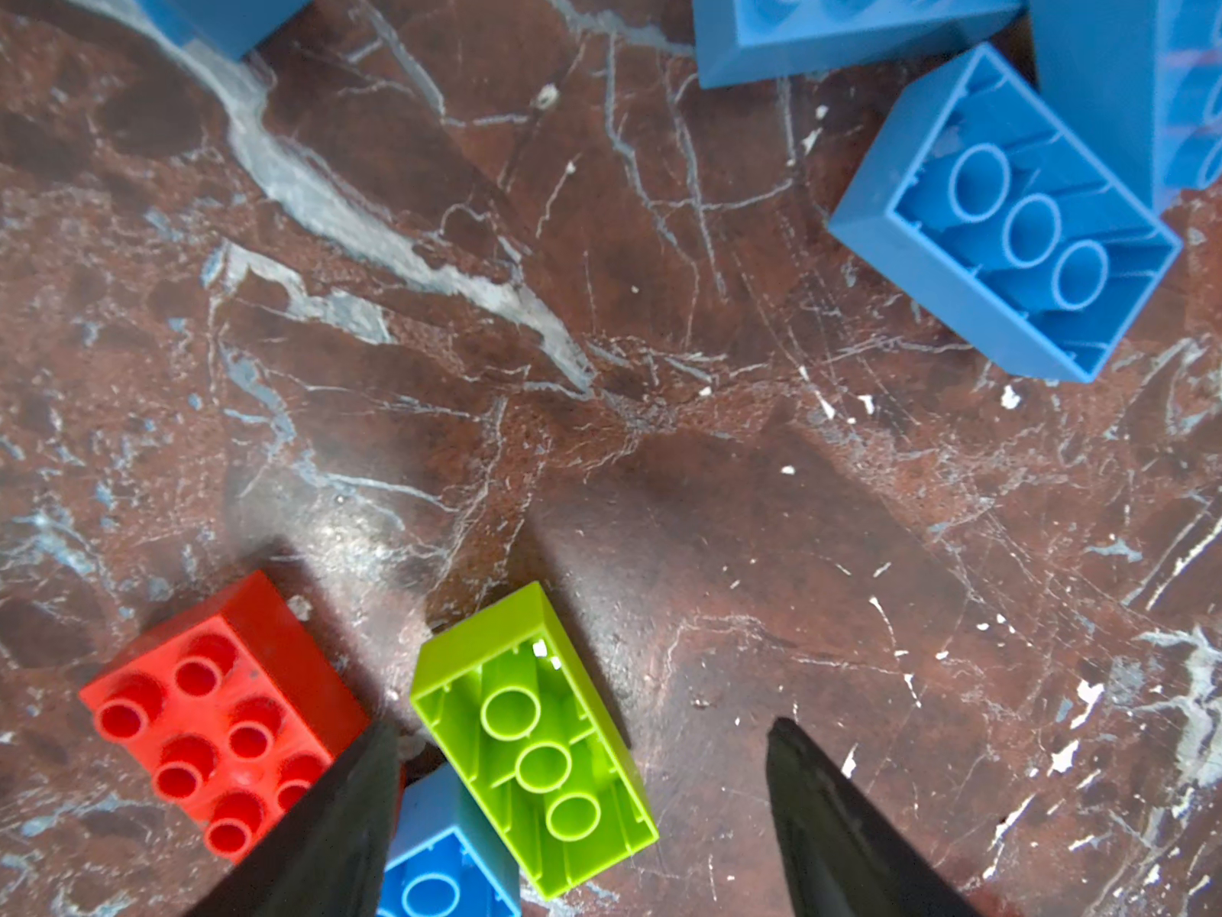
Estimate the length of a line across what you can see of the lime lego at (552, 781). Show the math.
Real size ~ 6.8 cm
Edges: (464, 621), (601, 871)
Size in pixels = sqrt((601 - 464)**2 + (871 - 621)**2) = 285 px
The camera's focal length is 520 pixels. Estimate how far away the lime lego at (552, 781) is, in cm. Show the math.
Distance = focal length * real size / size in pixels = 520 * 6.8 / 285 = 12.4 cm
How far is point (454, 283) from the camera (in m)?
0.111
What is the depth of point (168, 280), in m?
0.103
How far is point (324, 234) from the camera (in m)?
0.105
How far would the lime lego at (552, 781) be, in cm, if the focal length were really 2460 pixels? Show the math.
Distance = focal length * real size / size in pixels = 2460 * 6.8 / 285 = 58.7 cm
